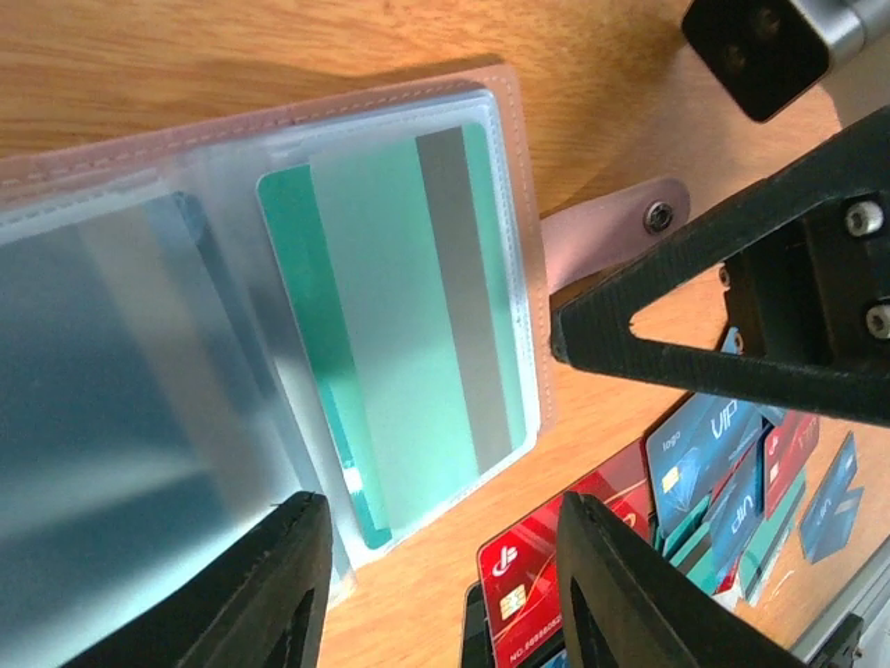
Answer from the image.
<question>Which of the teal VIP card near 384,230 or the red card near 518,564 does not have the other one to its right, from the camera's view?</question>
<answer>The red card</answer>
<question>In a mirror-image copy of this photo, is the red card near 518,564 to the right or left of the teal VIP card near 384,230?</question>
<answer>Left</answer>
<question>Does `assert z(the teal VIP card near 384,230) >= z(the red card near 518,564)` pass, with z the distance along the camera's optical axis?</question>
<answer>No</answer>
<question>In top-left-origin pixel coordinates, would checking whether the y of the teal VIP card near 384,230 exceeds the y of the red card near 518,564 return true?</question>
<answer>No</answer>
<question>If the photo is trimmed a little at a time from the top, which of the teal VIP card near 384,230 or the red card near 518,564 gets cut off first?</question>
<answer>The teal VIP card</answer>
